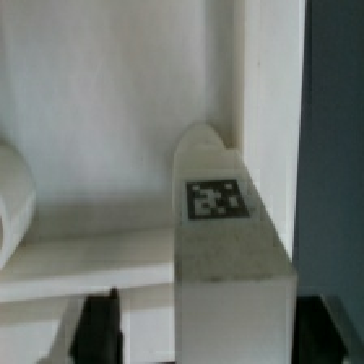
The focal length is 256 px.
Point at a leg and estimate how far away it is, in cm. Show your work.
Position in the image: (228, 244)
Opposite edges: (175, 244), (282, 243)
Apparent size = √((282 − 175)² + (244 − 243)²) = 107 px
Real size ≈ 3.2 cm
Depth = focal length × real size ÷ apparent size = 256 × 3.2 ÷ 107 = 7.7 cm
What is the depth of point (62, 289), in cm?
13.7
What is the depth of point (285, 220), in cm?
13.4
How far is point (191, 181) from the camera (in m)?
0.11
